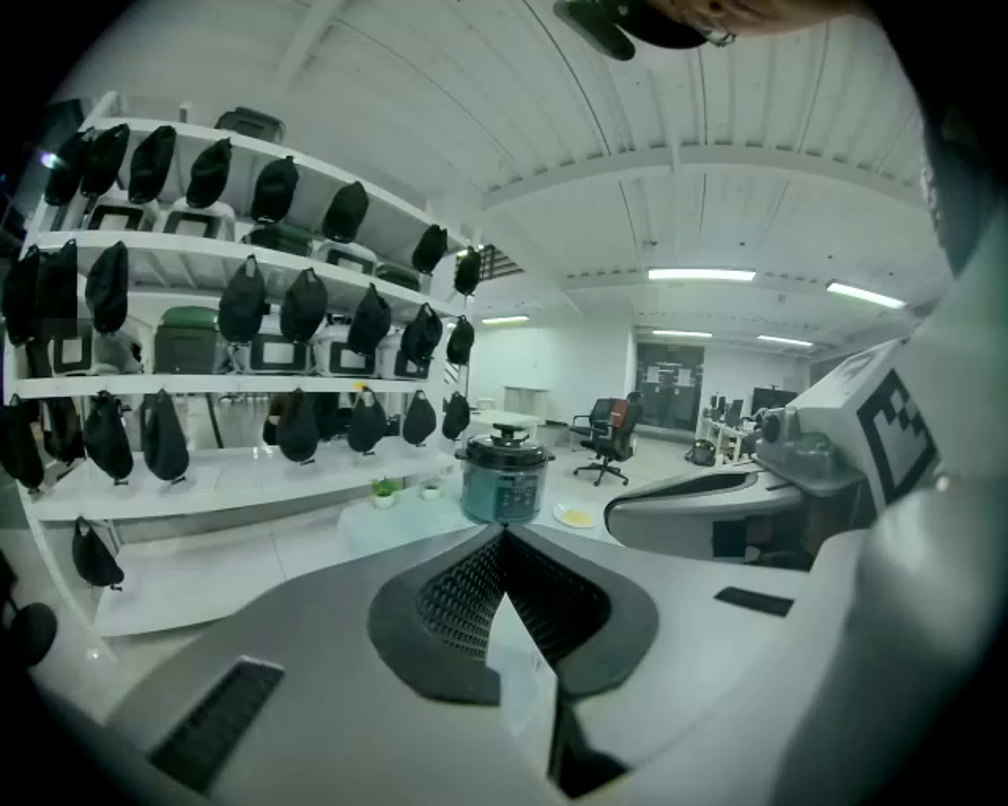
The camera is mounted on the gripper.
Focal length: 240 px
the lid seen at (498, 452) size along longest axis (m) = 0.218
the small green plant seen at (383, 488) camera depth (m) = 0.646
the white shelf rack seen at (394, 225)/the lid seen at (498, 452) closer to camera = lid
